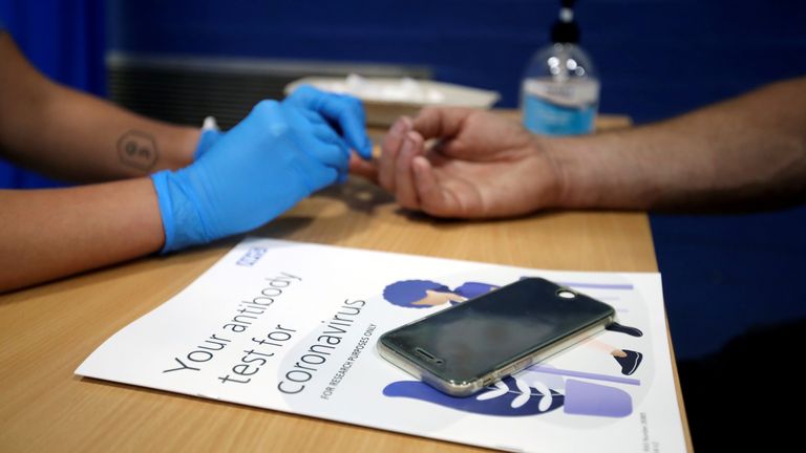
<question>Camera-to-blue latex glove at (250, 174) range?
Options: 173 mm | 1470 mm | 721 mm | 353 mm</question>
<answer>721 mm</answer>
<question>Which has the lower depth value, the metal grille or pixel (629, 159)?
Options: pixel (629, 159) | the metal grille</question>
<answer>pixel (629, 159)</answer>
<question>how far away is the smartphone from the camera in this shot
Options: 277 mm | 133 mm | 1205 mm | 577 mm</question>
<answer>577 mm</answer>
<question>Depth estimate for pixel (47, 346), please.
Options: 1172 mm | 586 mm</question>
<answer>586 mm</answer>
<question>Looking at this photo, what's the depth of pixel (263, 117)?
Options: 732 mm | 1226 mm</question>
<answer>732 mm</answer>
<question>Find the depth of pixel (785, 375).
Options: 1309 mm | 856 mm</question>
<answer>856 mm</answer>
